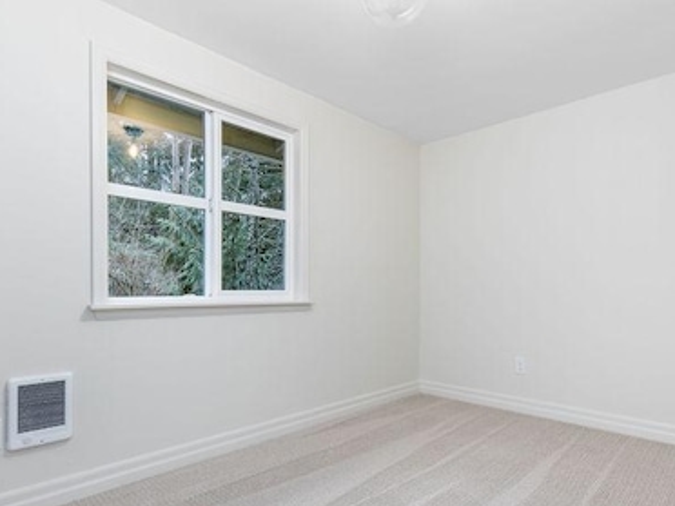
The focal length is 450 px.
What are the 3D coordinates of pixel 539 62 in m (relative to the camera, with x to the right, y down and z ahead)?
(1.17, -1.08, 2.59)

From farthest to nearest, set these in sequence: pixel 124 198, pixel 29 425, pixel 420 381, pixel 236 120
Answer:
pixel 420 381
pixel 236 120
pixel 124 198
pixel 29 425

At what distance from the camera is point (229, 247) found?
2763 mm

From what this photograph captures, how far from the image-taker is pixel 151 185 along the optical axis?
2.45 meters

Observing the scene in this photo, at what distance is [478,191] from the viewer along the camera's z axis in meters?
3.57

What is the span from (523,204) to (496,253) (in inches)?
16.3

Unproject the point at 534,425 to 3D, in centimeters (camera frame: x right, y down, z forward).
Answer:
(134, 117, 287)

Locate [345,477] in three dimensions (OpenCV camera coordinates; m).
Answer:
(0.05, 1.10, 2.13)

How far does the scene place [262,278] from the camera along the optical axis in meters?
2.93

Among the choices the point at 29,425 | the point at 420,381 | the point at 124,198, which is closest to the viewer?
the point at 29,425

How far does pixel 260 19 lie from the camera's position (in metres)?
2.32

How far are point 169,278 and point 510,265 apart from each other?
2.36 meters

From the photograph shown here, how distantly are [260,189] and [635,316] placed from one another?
2507 millimetres

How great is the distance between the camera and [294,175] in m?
3.07

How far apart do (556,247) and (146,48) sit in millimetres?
2747

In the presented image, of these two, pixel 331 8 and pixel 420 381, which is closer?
pixel 331 8

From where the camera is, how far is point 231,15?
90.9 inches

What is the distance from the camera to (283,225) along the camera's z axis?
10.0ft

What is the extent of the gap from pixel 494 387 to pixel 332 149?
7.07 ft

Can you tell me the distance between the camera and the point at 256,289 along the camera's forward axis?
9.50 feet

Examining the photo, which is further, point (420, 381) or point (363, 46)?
point (420, 381)

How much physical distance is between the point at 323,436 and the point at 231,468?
0.65 metres
